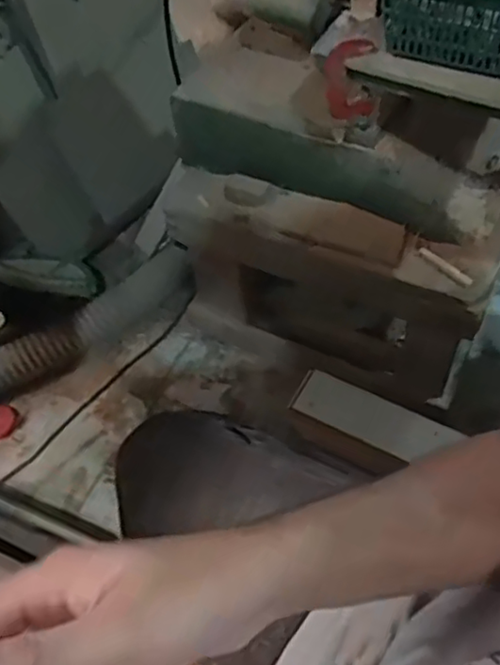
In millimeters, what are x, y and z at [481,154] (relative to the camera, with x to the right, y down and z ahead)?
(313, -241, 839)

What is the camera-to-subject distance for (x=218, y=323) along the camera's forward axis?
1.052 metres

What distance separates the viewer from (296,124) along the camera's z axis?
0.776m

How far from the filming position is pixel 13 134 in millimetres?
1138

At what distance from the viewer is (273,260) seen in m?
0.859

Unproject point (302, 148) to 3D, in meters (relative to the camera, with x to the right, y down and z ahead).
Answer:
(0.066, -0.230, 0.790)

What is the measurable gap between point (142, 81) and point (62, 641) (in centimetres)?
140.2

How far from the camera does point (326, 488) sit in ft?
1.846

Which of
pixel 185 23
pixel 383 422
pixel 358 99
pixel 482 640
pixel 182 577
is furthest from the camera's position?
pixel 185 23

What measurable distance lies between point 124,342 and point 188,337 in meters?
0.110

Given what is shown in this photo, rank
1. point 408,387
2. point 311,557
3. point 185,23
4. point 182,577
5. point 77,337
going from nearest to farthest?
point 182,577
point 311,557
point 408,387
point 77,337
point 185,23

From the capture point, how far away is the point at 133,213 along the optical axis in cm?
125.0

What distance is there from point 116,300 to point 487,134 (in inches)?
26.13

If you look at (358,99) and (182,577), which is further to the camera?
(358,99)

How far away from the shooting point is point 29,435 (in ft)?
3.460

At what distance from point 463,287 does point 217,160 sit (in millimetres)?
376

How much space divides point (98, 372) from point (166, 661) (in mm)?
886

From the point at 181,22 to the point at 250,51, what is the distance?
1.021 m

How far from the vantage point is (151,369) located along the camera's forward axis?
3.548 ft

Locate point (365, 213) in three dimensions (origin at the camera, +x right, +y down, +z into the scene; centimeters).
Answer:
(14.8, -15.3, 80.8)

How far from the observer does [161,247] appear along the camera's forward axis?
3.705 ft

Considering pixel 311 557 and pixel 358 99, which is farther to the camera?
pixel 358 99
